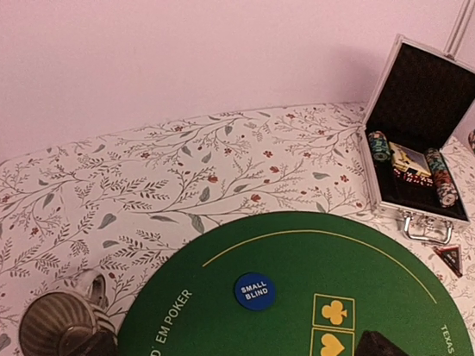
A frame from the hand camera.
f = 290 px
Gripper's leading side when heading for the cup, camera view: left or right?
left
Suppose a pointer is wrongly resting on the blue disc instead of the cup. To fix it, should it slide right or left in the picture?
left
